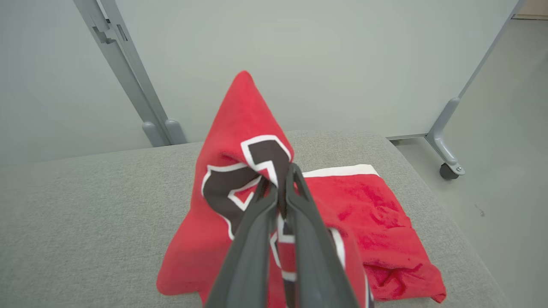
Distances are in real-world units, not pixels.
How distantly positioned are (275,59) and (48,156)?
2.662 feet

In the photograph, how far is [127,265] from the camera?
23.3 cm

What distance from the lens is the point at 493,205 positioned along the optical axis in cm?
69.9

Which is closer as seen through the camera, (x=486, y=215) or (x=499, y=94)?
(x=486, y=215)

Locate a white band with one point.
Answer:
(342, 171)

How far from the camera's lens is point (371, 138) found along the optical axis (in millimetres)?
404

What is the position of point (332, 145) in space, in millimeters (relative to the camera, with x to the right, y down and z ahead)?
(108, -13, 383)

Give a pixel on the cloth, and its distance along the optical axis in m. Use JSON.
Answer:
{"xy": [239, 124], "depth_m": 0.098}

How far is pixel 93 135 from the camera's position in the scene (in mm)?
646

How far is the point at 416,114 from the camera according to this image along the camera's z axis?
0.76 metres

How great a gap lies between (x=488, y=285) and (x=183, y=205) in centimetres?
38.4

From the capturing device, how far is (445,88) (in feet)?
2.25

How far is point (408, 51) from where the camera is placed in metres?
0.58

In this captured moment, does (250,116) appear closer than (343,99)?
Yes

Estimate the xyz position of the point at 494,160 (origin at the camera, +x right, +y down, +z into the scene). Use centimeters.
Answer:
(98.6, 3.2, 89.0)

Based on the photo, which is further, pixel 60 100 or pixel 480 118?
pixel 480 118

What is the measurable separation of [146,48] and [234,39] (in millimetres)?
210

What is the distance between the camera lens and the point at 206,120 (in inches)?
26.06

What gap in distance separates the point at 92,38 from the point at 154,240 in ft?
1.63
